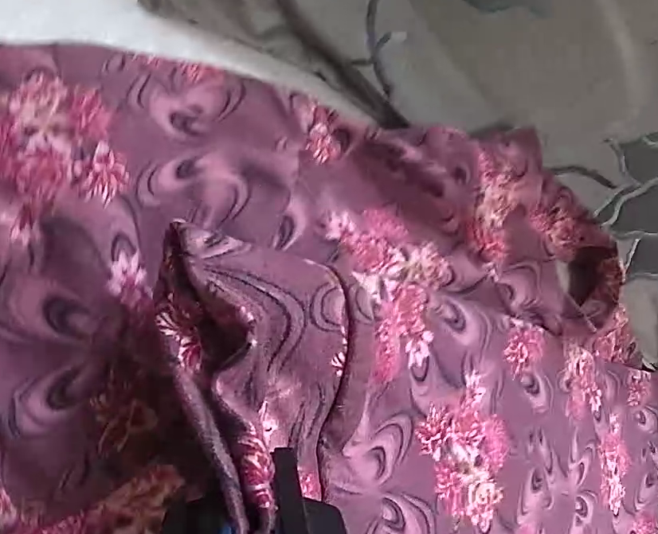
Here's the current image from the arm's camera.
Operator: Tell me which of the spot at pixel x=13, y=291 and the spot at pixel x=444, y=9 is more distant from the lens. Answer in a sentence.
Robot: Seen from the camera, of the spot at pixel x=13, y=291 and the spot at pixel x=444, y=9 the further one is the spot at pixel x=444, y=9.
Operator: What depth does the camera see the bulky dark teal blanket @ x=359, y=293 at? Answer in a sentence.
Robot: I don't see any bulky dark teal blanket in this image.
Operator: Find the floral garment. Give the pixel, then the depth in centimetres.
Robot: x=52, y=230, 14.9cm
